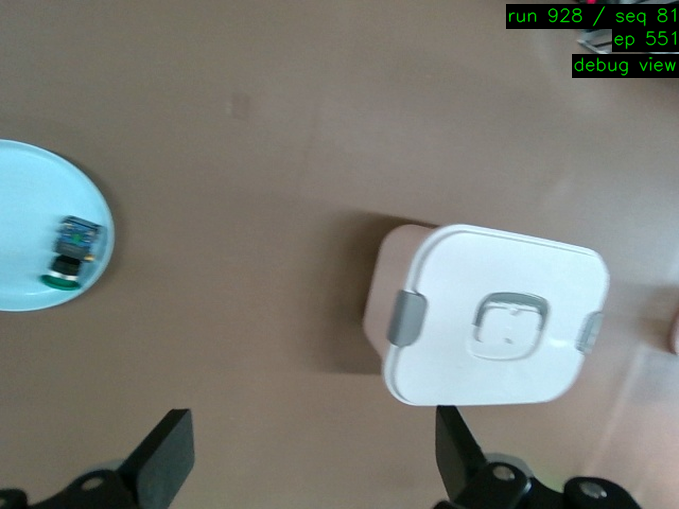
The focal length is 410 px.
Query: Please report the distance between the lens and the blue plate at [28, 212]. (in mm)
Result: 447 millimetres, roughly.
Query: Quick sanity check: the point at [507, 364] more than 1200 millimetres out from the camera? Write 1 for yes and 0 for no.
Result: 0
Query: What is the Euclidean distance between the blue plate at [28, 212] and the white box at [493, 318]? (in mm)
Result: Just about 556 millimetres.
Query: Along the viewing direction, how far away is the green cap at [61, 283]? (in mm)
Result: Around 450 millimetres.
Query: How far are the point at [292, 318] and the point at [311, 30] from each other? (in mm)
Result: Close to 379 millimetres.
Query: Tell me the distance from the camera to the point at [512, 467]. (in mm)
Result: The depth is 105 millimetres.
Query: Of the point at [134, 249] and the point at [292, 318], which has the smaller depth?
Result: Pretty sure it's the point at [134, 249].
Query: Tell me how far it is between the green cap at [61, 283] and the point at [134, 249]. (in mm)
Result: It comes to 83 millimetres.
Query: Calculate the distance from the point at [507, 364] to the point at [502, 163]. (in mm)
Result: About 311 millimetres apart.
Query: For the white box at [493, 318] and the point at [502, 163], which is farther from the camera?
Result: My answer is the point at [502, 163].
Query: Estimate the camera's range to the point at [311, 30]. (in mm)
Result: Somewhere near 500 millimetres.
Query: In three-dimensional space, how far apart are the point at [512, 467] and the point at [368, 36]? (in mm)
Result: Estimated: 541 millimetres.
